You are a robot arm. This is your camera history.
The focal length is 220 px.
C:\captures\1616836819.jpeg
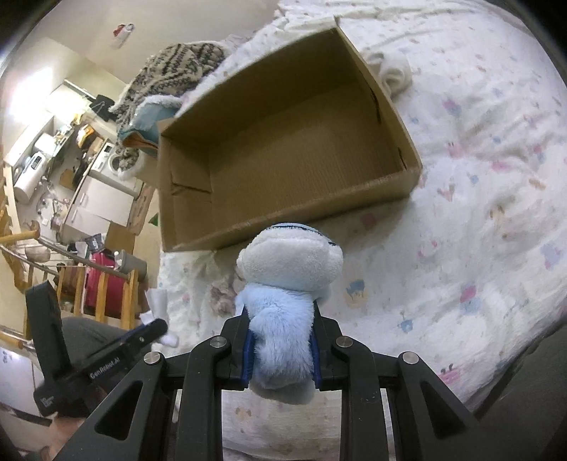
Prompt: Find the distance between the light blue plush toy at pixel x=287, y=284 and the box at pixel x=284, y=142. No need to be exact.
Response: 0.24 meters.

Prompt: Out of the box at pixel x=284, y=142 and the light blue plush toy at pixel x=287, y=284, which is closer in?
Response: The light blue plush toy.

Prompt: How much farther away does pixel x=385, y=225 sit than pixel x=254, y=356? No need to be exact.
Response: 0.12 meters.

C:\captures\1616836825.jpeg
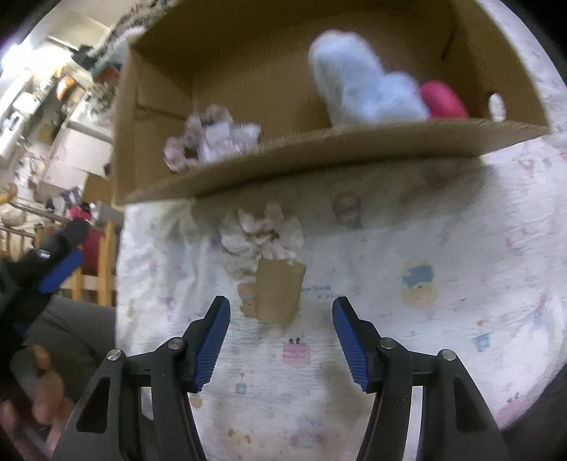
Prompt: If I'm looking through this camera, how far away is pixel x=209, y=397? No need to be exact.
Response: 0.14 meters.

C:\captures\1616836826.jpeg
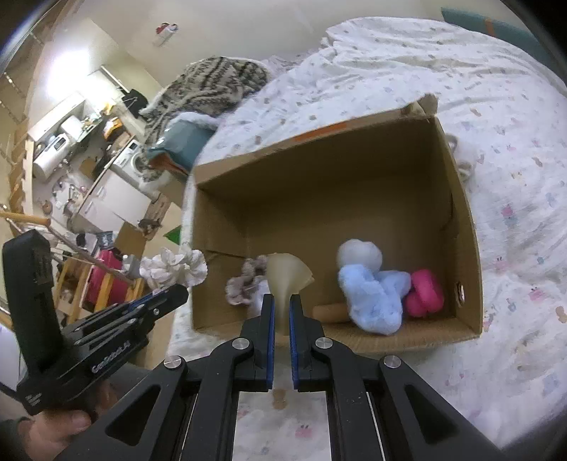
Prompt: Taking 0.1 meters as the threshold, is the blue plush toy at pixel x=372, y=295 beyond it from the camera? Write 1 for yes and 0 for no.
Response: 1

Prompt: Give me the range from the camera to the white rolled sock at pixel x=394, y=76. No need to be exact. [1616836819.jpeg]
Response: 0.22 meters.

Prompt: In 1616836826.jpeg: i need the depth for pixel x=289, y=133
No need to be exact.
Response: 0.54 meters.

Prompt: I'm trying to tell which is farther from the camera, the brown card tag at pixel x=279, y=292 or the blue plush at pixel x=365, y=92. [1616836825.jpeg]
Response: The brown card tag.

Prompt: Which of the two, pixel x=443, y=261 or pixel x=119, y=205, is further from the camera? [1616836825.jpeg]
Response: Pixel x=119, y=205.

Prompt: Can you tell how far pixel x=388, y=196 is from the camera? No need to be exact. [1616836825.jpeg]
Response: 0.14 meters.

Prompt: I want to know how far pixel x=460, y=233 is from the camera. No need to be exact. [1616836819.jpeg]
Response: 0.15 meters.

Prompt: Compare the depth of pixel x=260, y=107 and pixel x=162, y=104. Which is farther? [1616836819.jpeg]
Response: Pixel x=162, y=104.

